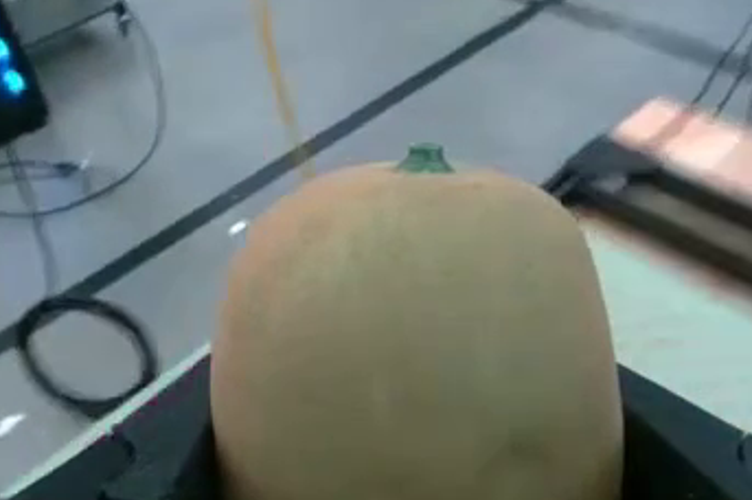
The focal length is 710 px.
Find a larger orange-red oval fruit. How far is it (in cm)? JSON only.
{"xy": [417, 393], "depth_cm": 7.2}
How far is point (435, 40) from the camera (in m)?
2.38
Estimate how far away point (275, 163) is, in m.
2.00
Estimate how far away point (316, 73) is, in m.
2.31
